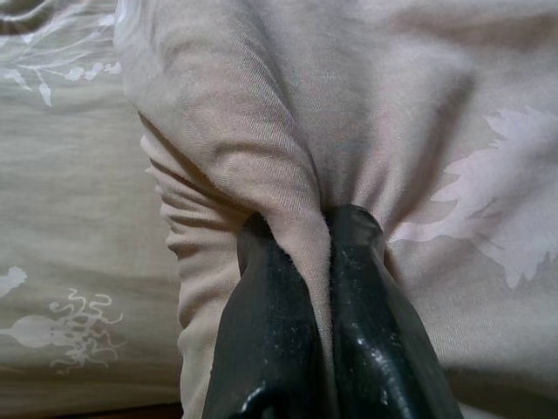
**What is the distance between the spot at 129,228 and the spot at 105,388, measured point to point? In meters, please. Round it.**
I'd say 0.11m.

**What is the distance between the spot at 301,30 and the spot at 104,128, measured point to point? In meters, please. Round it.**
I'd say 0.22m.

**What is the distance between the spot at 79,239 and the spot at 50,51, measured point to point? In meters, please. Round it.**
I'd say 0.18m.

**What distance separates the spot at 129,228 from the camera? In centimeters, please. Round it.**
Its depth is about 25cm.

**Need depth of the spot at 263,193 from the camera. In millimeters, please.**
The spot at 263,193 sits about 74mm away.

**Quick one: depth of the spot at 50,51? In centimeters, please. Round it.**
The spot at 50,51 sits about 30cm away.

